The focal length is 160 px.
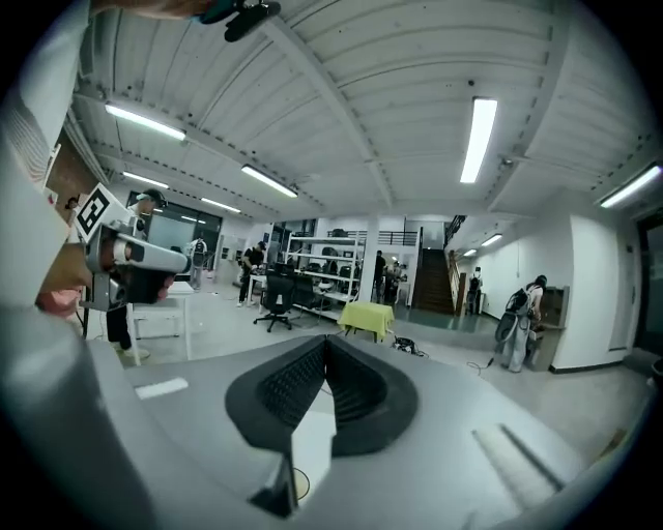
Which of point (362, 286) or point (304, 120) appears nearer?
point (304, 120)

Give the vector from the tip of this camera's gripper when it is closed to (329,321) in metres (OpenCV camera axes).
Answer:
(0.064, 1.473, 3.664)

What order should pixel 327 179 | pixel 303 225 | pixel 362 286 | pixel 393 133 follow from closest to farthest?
pixel 393 133 < pixel 327 179 < pixel 362 286 < pixel 303 225

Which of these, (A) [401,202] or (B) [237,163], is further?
(A) [401,202]

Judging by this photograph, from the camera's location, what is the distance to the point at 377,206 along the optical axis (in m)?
3.959

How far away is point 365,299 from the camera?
3843 millimetres

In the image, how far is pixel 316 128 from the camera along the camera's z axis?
1925mm

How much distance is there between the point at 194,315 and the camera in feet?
8.157

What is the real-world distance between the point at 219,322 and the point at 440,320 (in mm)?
5088

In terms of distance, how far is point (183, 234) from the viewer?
4.942 metres

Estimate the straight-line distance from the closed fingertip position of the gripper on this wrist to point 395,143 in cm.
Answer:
279.8

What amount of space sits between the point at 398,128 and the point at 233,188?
451.4 cm

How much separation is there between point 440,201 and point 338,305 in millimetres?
3870

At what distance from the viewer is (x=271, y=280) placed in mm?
2740

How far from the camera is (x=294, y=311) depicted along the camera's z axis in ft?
13.876

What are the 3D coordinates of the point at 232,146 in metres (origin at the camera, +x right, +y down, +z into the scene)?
(-1.784, -2.145, 2.300)

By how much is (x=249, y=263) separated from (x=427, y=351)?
180.55 inches

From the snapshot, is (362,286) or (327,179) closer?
(327,179)

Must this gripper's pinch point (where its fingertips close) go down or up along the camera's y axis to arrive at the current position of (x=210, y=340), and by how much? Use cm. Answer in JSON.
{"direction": "down", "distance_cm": 114.3}

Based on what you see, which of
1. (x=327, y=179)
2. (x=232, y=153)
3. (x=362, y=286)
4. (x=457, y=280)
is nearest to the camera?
(x=232, y=153)

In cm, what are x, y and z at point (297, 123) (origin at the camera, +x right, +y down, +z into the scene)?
(-43.4, -199.8, 184.4)

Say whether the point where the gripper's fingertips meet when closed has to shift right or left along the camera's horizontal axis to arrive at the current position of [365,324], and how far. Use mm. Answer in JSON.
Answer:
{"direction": "right", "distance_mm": 627}

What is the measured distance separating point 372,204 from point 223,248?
6018 mm

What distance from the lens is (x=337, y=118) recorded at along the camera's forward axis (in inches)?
66.97

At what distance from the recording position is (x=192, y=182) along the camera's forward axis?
136.87 inches

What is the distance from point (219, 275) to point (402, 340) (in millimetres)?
6925

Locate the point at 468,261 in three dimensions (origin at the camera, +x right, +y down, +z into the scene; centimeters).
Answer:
(522.2, 3.6, 466.8)
